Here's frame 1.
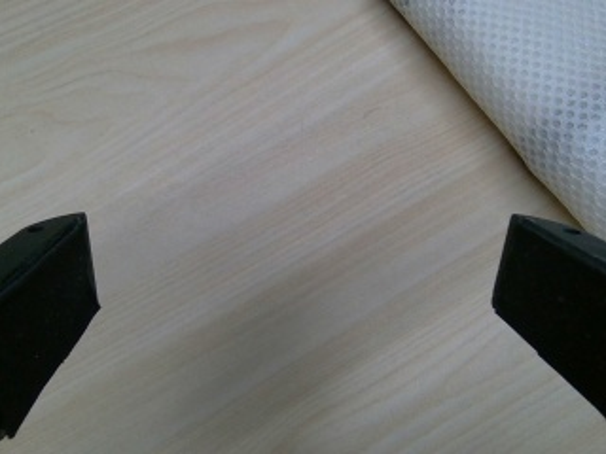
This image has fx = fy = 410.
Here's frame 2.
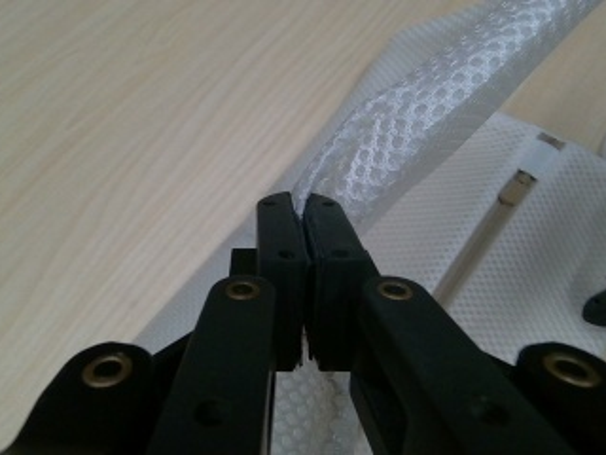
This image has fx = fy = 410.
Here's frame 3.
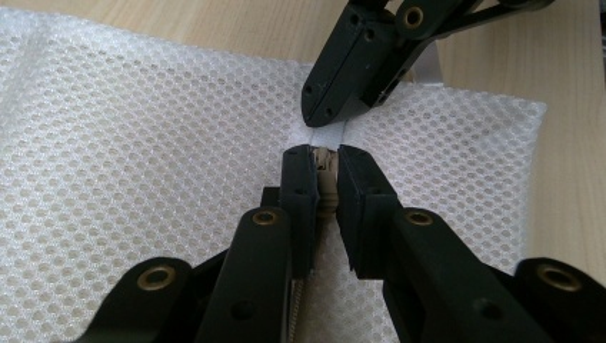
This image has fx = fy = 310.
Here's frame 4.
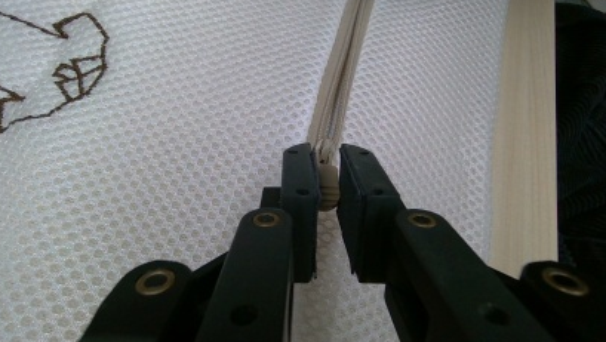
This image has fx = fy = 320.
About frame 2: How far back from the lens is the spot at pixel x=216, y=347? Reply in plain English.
Roughly 0.060 m from the viewpoint.
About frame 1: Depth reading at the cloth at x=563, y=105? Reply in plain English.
Roughly 0.178 m.
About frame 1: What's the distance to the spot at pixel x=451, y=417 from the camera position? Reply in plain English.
It's about 0.157 m away.
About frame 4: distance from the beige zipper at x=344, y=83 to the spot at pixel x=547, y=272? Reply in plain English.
approx 0.113 m
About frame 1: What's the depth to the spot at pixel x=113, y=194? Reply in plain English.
Close to 0.168 m.
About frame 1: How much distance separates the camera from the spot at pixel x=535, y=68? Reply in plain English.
0.182 m from the camera.
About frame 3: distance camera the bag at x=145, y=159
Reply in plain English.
I'd say 0.112 m.
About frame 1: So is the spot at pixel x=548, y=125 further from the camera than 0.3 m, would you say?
No.
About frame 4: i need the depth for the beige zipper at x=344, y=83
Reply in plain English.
It's about 0.152 m away.
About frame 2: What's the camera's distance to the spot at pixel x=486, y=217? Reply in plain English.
Estimated at 0.259 m.
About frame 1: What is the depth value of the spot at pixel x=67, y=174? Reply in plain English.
I'd estimate 0.169 m.
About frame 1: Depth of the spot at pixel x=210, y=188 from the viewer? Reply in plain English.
Close to 0.173 m.
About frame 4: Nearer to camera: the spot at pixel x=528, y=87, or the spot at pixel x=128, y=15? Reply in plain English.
The spot at pixel x=128, y=15 is in front.
